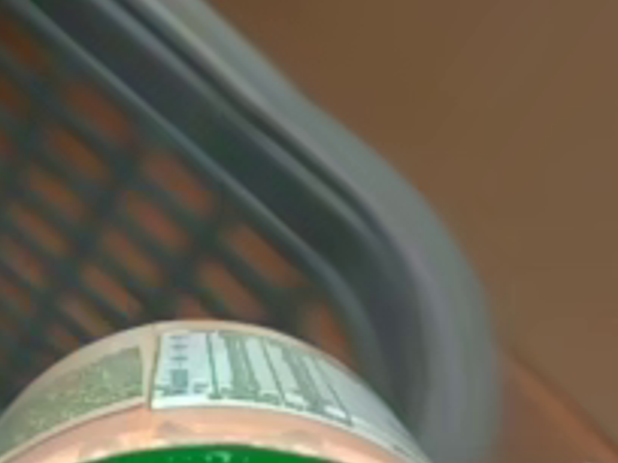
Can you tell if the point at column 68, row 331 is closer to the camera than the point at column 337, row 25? yes
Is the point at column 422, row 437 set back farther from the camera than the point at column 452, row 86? no
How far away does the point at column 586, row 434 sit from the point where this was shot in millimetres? Around 658 mm.
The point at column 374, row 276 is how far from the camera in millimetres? It's 293 mm away.
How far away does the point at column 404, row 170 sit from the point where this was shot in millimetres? 632 mm from the camera.
